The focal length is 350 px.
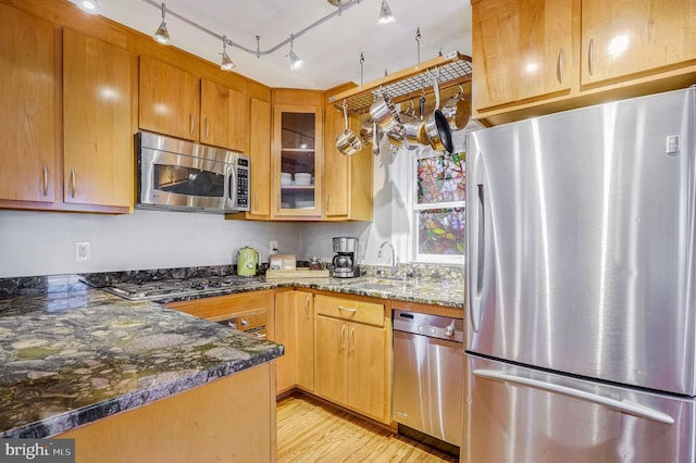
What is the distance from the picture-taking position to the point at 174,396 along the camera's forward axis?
2.46 feet

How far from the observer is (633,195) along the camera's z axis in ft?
3.65

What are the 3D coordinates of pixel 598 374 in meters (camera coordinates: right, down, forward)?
(0.84, 0.48, 1.16)

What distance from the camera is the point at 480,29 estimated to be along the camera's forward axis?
1.58 meters

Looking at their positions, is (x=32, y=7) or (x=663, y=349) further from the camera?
(x=32, y=7)

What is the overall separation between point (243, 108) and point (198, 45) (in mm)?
501

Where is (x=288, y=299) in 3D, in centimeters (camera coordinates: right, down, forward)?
(-41, 47, 241)

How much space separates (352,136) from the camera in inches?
92.0

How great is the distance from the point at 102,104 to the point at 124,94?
132 millimetres

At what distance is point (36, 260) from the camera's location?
1864 mm

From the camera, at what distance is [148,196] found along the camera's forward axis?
1.97m

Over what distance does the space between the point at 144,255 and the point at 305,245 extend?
1353 millimetres

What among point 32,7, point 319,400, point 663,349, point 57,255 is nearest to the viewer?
point 663,349

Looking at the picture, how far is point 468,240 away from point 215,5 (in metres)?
1.61

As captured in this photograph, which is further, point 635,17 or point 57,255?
point 57,255

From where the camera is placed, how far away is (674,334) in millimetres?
1055

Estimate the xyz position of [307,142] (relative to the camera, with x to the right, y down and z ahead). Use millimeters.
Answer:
(-319, -692, 2703)

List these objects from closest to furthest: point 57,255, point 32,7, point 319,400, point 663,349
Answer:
point 663,349
point 32,7
point 57,255
point 319,400

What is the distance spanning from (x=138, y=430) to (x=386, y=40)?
201cm

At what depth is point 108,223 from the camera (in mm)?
2127

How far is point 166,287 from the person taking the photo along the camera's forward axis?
2.05 m

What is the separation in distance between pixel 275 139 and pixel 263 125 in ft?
0.43
